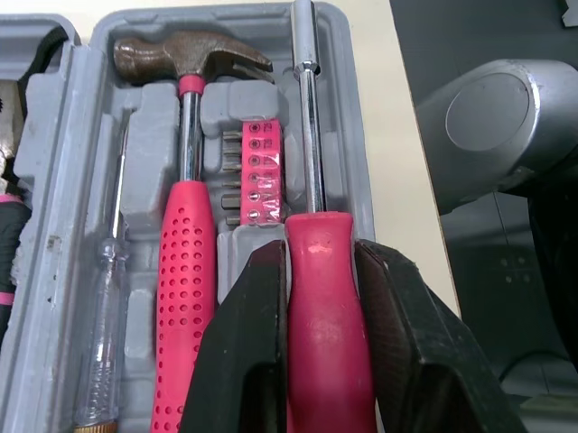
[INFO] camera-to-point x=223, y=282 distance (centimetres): 13.1
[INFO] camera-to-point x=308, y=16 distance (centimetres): 12.7
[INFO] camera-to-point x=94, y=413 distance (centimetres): 11.7
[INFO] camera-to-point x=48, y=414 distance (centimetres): 11.1
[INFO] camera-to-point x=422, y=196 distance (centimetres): 15.5
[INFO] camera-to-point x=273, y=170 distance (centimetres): 14.1
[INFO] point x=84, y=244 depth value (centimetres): 13.1
